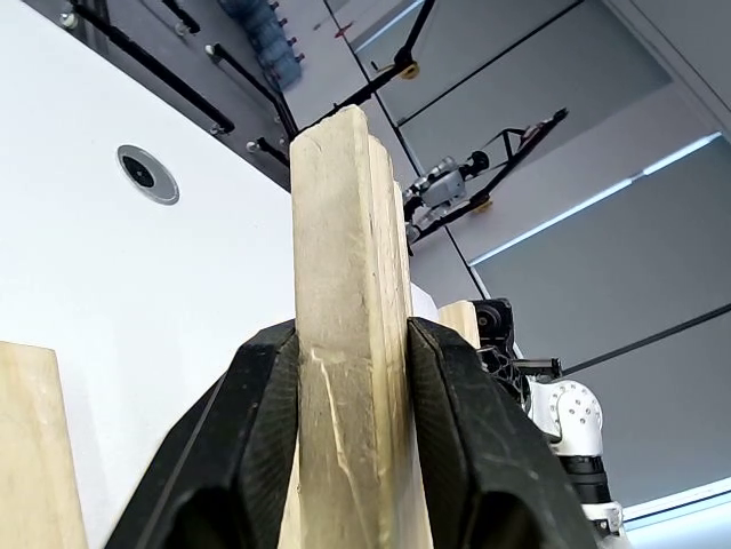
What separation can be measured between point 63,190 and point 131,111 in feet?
0.486

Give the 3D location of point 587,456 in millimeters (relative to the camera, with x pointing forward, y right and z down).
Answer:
(339, 217, 153)

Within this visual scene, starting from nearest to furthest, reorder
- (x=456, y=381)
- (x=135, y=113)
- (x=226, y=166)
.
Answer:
(x=456, y=381) → (x=135, y=113) → (x=226, y=166)

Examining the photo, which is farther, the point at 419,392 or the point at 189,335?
the point at 189,335

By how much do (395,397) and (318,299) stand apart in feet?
0.099

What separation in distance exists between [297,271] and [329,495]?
53 mm

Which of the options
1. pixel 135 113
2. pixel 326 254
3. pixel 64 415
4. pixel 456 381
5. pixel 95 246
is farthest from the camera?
pixel 135 113

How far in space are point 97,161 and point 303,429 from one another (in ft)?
0.991

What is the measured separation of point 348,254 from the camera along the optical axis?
0.277 feet

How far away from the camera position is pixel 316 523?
0.075 m

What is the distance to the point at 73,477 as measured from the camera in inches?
6.37

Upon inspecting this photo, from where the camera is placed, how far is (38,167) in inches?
8.79

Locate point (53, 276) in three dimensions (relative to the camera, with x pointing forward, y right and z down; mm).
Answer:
(199, -179, -14)

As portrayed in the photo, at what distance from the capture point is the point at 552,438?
0.340 metres

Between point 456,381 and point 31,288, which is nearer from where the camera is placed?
point 456,381

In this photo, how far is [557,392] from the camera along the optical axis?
1.148 feet

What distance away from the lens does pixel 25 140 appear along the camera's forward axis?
0.731 ft

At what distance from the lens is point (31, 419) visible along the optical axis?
0.158 metres

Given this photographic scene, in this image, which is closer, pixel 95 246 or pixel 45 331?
pixel 45 331

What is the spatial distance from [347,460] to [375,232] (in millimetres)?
53

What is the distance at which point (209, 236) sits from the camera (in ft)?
1.142

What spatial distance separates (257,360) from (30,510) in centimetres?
15.9

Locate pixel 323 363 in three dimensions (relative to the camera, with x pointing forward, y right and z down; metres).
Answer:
(0.081, -0.010, 0.015)
